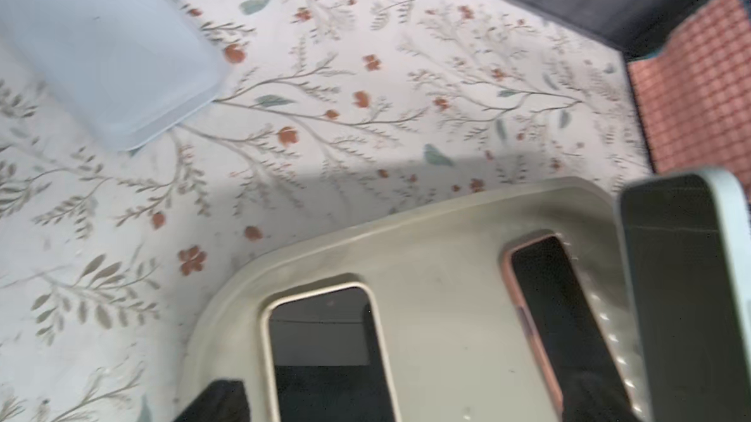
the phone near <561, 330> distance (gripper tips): 0.301 metres
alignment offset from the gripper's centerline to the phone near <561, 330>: right 0.135 metres, then down 0.190 metres
